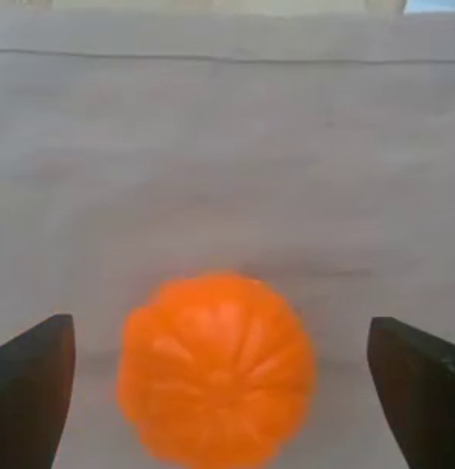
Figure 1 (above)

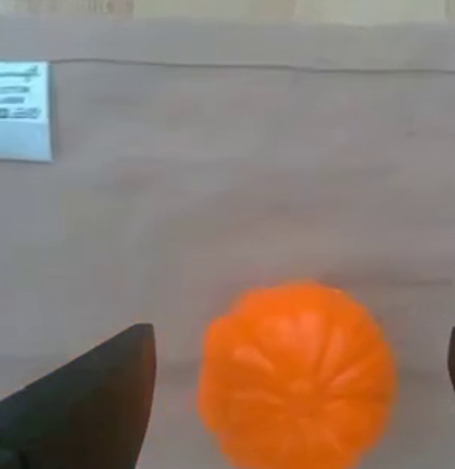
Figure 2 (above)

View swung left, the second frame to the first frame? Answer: no
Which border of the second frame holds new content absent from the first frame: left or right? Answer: left
